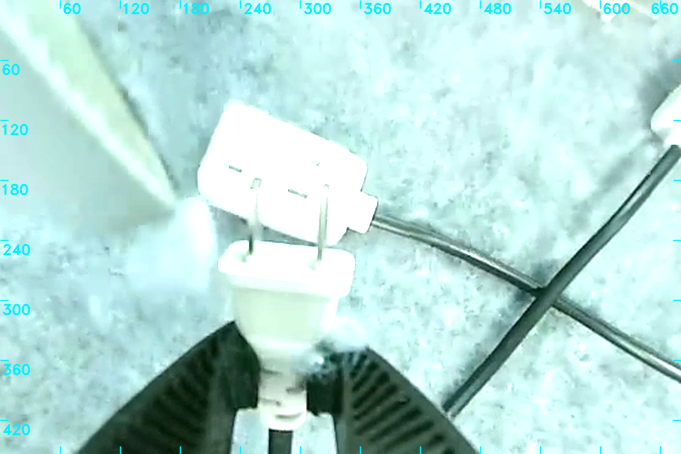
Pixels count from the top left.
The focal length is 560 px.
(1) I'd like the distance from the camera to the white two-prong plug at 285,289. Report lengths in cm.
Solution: 9.8 cm
